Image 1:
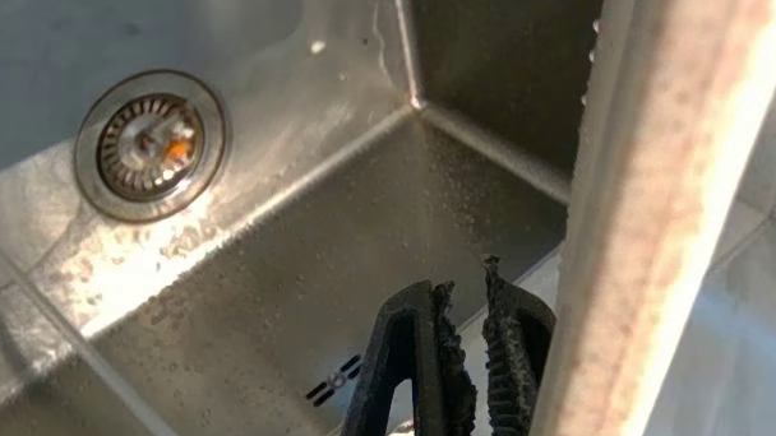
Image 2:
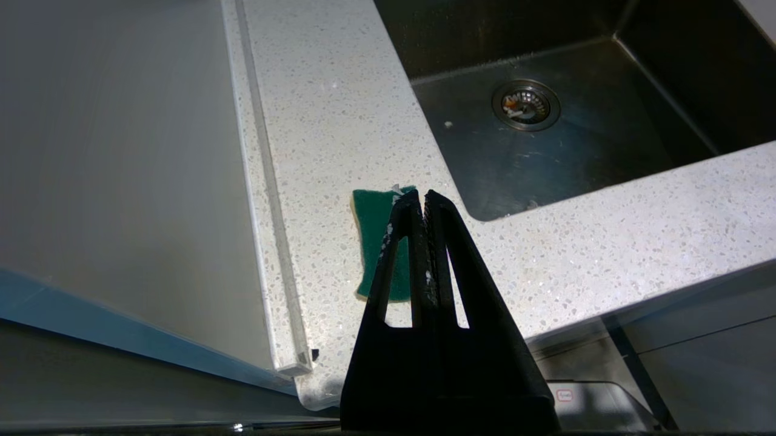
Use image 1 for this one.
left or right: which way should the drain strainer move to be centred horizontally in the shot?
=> right
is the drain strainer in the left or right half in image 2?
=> right
